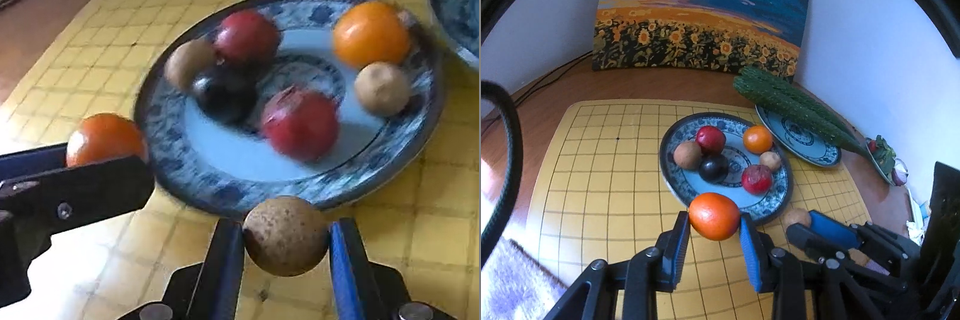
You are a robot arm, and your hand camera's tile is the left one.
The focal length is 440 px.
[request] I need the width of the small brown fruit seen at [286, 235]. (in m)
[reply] Somewhere near 0.026 metres.
